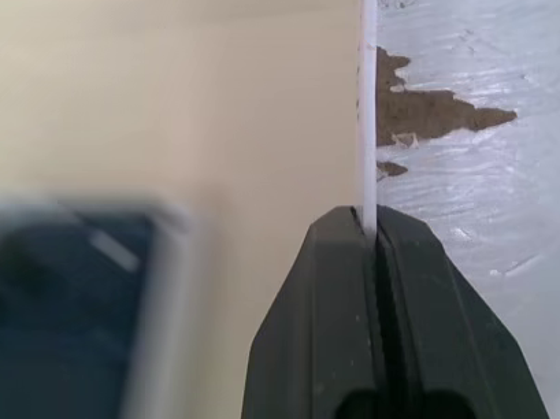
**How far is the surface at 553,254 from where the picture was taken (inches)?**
4.6 inches

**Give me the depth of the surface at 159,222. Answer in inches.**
7.3 inches

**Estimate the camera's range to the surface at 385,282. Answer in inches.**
2.8 inches

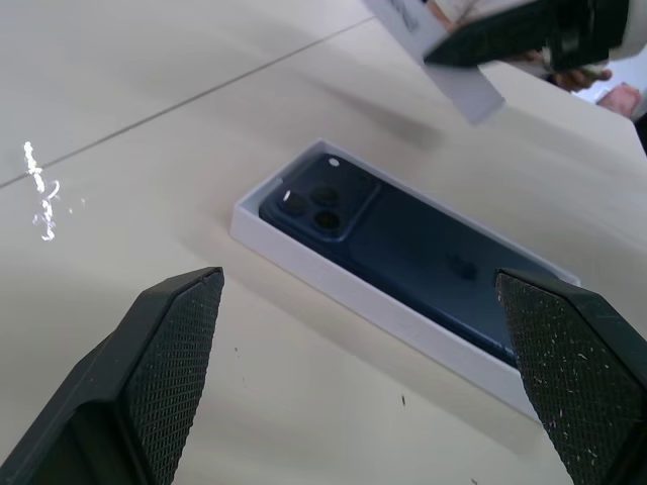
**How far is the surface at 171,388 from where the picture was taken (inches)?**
2.8 inches

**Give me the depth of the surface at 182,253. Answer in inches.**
6.9 inches

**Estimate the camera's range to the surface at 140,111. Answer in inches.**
9.3 inches

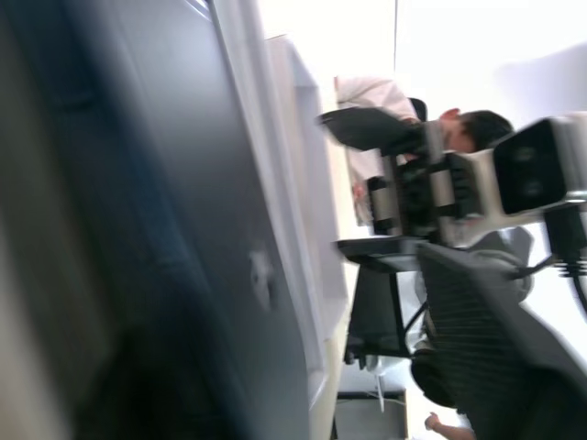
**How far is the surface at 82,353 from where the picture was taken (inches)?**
3.1 inches

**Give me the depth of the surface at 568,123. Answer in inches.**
6.8 inches

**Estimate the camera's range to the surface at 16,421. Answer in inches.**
2.6 inches

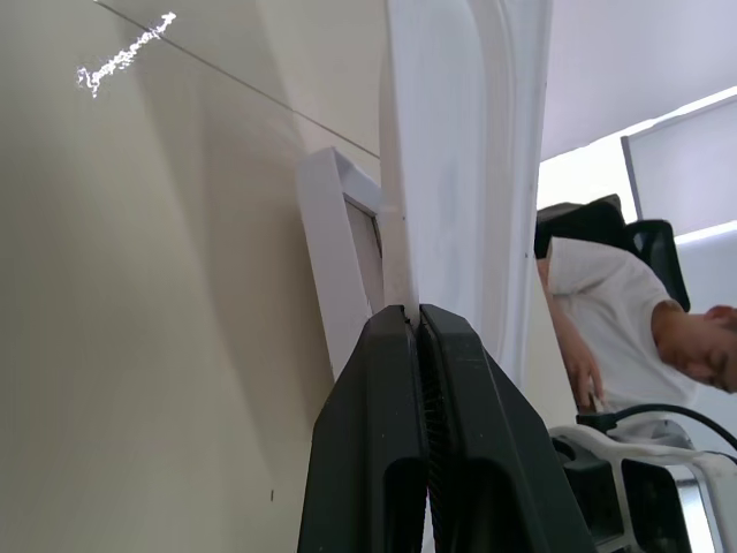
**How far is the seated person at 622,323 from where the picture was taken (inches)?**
41.9 inches

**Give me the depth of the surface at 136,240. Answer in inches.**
5.7 inches

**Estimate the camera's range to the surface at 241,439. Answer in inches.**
6.2 inches

